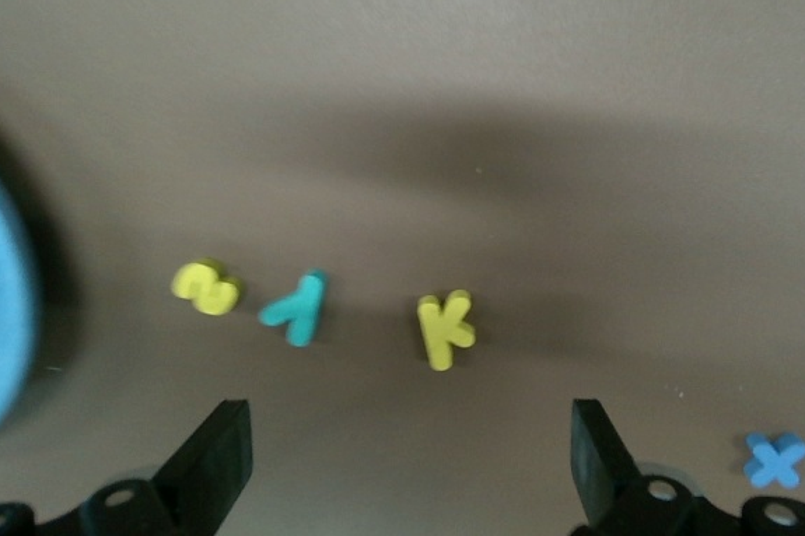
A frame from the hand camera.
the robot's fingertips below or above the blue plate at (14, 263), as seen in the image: Below.
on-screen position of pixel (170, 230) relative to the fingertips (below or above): Above.
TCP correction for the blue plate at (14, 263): Left 15.6 cm; up 3.6 cm.
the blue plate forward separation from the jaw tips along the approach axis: 4.6 cm.
